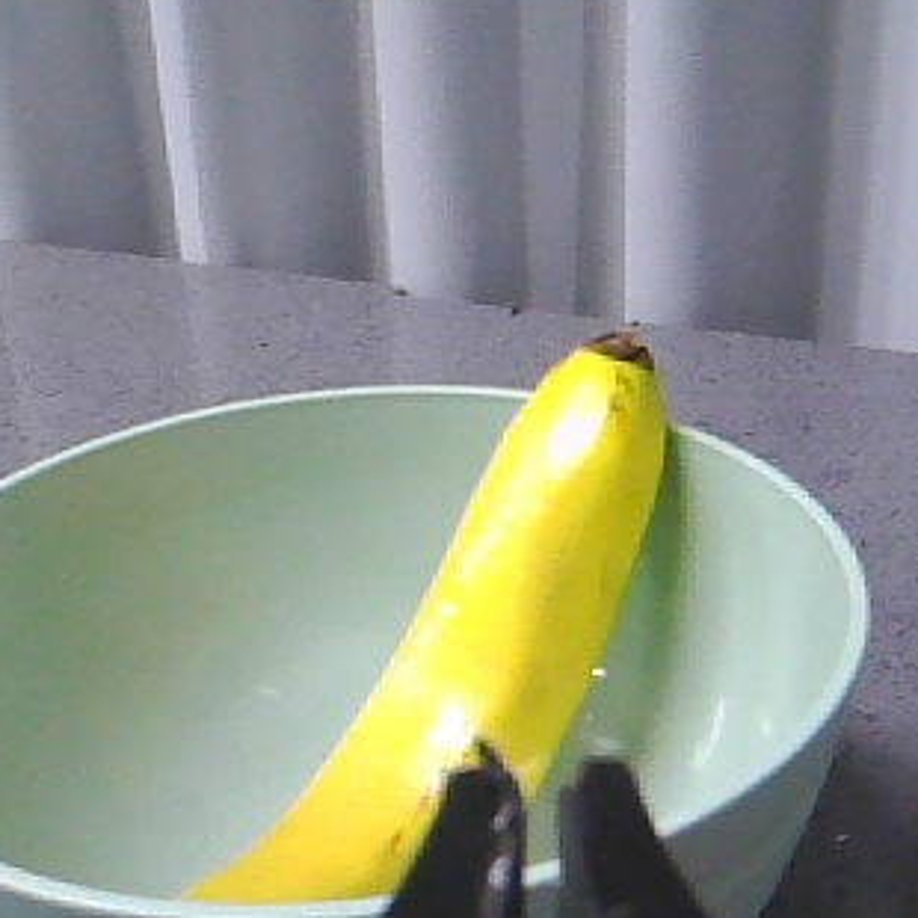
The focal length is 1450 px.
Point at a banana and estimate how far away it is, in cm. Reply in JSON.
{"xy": [501, 644], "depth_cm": 31.4}
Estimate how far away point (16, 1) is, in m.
0.80
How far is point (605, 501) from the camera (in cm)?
32.6
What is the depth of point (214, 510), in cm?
36.6
